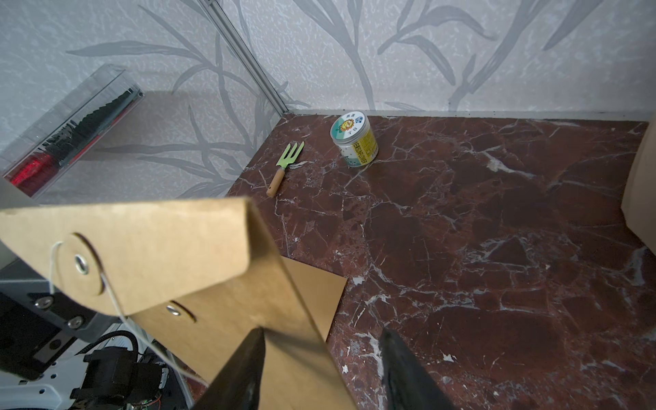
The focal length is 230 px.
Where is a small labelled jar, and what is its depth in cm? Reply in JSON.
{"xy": [352, 133], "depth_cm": 47.2}
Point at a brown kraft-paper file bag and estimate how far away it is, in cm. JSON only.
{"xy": [190, 254], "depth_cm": 5.8}
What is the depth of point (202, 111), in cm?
71.3
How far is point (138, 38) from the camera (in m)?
0.574
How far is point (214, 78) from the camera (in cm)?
71.3
